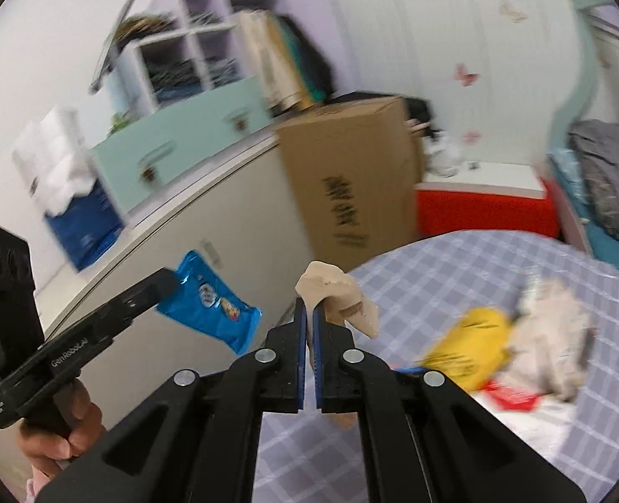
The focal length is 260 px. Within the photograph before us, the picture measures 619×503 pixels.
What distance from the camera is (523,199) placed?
86.5 cm

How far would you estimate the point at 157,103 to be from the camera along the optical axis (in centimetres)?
64.3

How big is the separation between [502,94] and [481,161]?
41.7 cm

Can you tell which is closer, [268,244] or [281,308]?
[268,244]

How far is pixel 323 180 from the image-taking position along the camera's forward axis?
95.7 centimetres

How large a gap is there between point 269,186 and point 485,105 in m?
1.184

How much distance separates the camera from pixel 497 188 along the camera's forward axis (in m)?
0.943

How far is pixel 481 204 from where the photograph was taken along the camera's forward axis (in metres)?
0.997

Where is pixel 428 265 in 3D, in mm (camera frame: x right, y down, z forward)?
(165, 21, 330)

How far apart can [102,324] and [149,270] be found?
0.641 meters

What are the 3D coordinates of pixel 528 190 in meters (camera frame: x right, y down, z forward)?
(1.013, -0.267, 0.849)

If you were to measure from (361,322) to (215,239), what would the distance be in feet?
2.481

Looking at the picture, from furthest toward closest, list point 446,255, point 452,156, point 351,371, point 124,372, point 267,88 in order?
1. point 452,156
2. point 267,88
3. point 124,372
4. point 446,255
5. point 351,371

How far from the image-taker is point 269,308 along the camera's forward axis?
109.0cm

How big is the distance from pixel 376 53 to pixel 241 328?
4.817 feet

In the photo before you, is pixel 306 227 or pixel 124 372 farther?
pixel 306 227

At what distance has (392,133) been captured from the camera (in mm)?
769

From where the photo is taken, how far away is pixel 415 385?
0.222ft

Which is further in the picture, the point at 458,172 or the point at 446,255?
the point at 458,172

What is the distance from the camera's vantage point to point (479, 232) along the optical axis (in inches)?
13.47

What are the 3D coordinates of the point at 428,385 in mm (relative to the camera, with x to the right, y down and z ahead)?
(35, 40, 63)

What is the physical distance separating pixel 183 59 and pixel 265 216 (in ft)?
2.429

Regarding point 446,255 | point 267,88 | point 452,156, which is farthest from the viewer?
point 452,156
